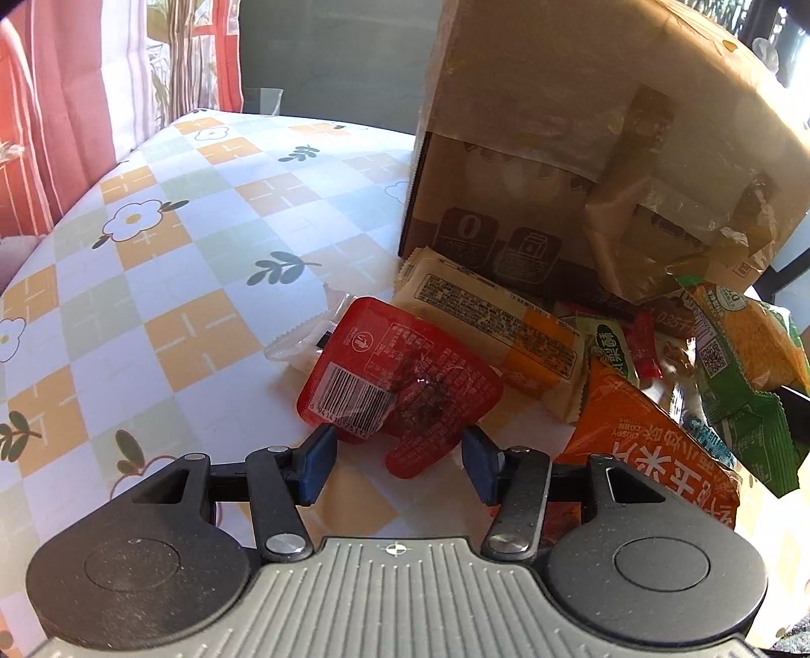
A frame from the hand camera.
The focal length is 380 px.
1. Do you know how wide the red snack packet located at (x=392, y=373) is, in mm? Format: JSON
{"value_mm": 67}
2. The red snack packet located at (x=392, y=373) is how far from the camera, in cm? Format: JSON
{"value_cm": 15.3}
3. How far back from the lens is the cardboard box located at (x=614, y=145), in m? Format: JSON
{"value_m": 0.159}
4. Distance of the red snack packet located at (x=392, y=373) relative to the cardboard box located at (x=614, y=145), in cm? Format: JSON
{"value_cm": 16.8}
